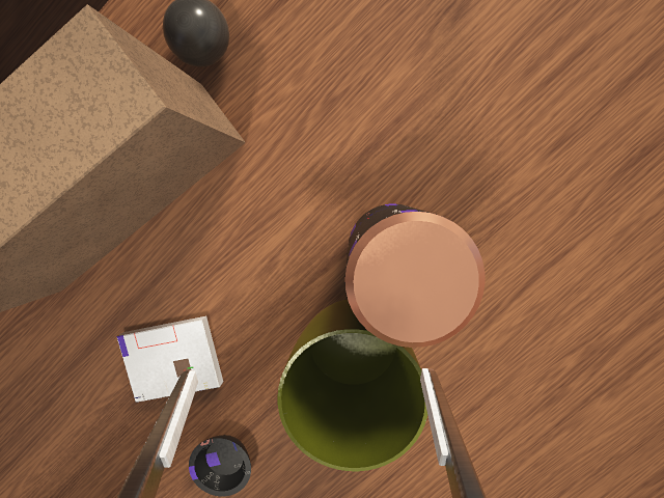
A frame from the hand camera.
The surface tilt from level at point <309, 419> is 88 degrees.
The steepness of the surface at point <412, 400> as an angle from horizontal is 88 degrees.
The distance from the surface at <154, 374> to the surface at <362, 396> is 16.4 centimeters.
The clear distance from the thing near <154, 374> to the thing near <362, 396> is 7.2 centimeters.
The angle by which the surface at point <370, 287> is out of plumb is 90 degrees.
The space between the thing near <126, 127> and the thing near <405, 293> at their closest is 10.1 centimeters.
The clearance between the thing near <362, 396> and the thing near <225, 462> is 8.2 centimeters.
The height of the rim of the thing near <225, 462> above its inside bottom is 1.2 centimeters.
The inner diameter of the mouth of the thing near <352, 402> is 8.0 centimeters.
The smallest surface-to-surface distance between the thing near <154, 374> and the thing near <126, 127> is 5.6 centimeters.
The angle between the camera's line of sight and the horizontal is 81 degrees.
